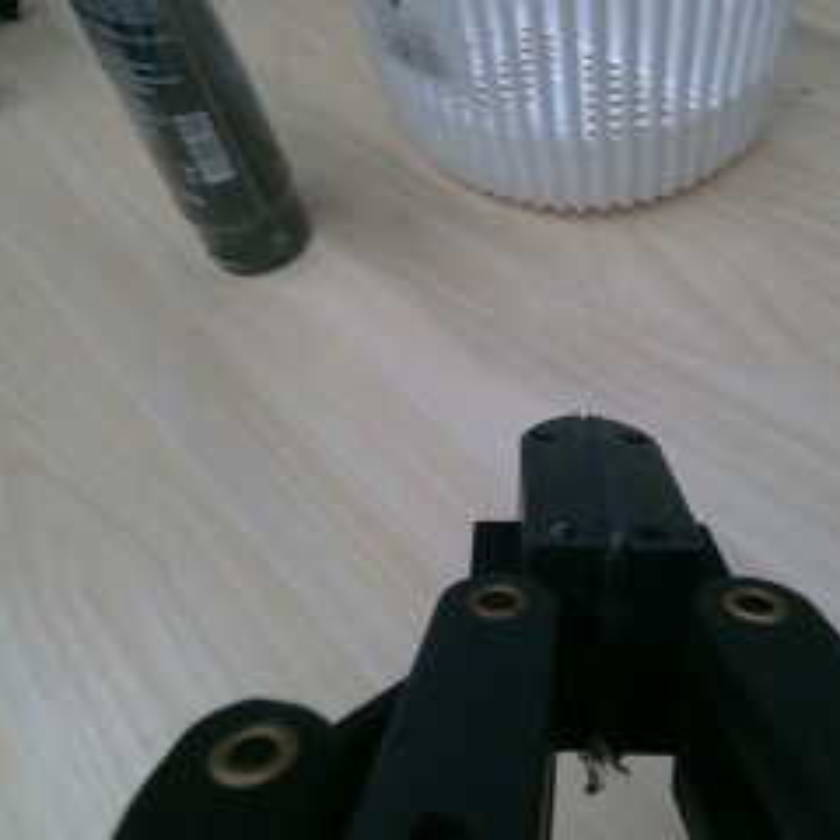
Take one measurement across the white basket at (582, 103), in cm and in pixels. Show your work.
Actual span: about 12.1 cm
Edge pixels: (393, 105), (768, 105)
Span in the image = 768 - 393 = 375 px
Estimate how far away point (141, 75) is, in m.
0.204
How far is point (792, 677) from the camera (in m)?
0.060
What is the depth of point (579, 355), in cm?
22.0
